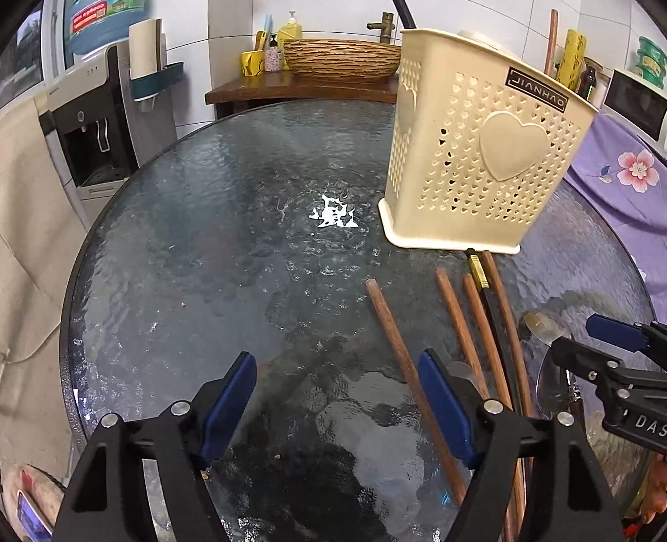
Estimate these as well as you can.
Can you tell how far the cream utensil holder at pixel 481,146 is from the camera? No need to be exact. Say it as you would aloud. fourteen centimetres
How far from pixel 329,243 is the cream utensil holder at pixel 481,146? No need to be exact. Say it as you would aloud. thirteen centimetres
I'm trying to tell which is farther from the camera, pixel 116,311 or pixel 548,373. pixel 116,311
Tell me how far it is between pixel 116,311 and pixel 257,89. No need to be exact. Say it as you would aloud. seventy-three centimetres
Could you check if pixel 257,89 is closer to the camera than 120 centimetres? yep
